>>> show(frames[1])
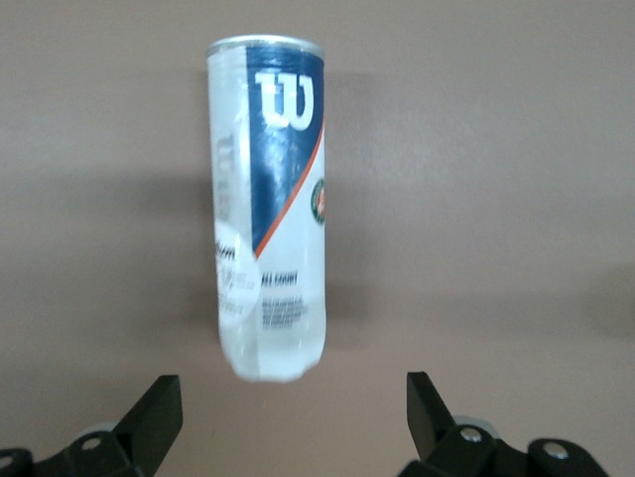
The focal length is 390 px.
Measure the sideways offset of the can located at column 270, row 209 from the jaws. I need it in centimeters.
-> Left 1.6cm
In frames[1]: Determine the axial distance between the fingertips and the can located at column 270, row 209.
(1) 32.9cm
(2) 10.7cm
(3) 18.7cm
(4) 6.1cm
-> (4)
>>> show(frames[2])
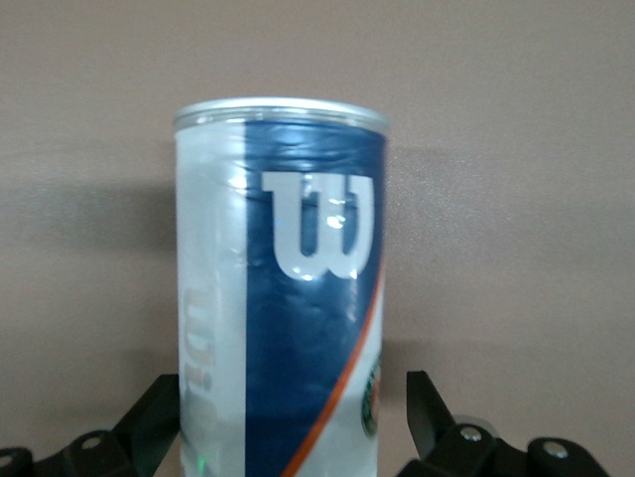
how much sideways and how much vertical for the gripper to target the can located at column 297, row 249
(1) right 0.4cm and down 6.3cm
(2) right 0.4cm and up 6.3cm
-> (2)
